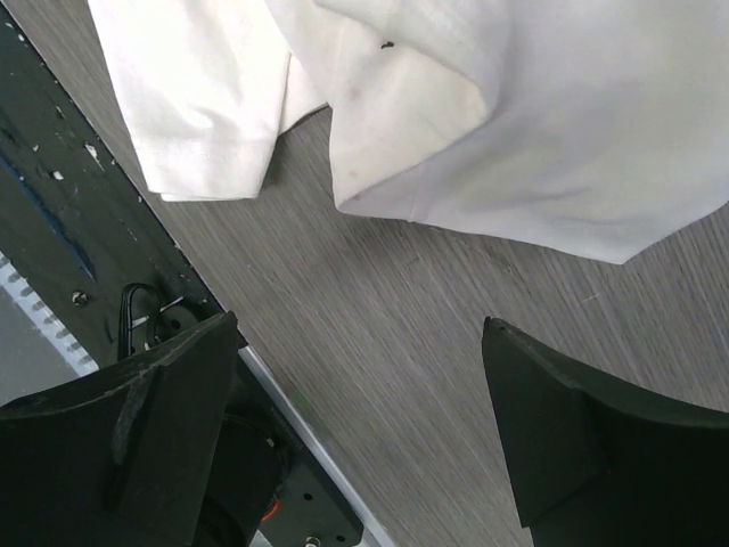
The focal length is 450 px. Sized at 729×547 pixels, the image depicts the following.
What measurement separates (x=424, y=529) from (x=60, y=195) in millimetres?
300

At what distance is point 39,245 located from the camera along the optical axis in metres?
0.261

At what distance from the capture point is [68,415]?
0.217 ft

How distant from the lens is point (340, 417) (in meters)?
0.268

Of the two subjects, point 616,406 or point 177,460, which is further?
point 177,460

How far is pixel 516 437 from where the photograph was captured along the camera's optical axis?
0.115m

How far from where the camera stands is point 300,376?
26.2 centimetres

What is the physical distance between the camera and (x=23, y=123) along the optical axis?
23.4 cm

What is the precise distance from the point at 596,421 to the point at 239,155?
6.99 inches

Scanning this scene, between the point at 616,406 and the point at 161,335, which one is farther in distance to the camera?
the point at 161,335

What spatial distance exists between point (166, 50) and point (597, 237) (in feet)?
0.697

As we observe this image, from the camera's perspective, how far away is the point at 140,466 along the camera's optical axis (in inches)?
3.42

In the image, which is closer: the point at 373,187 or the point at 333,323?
the point at 373,187

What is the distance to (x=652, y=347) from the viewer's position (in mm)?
213

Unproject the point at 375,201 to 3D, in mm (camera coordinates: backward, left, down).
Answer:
(-203, -4, -33)

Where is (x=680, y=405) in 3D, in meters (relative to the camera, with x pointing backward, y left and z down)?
(-0.078, -0.055, 0.023)

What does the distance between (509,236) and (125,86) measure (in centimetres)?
19.2
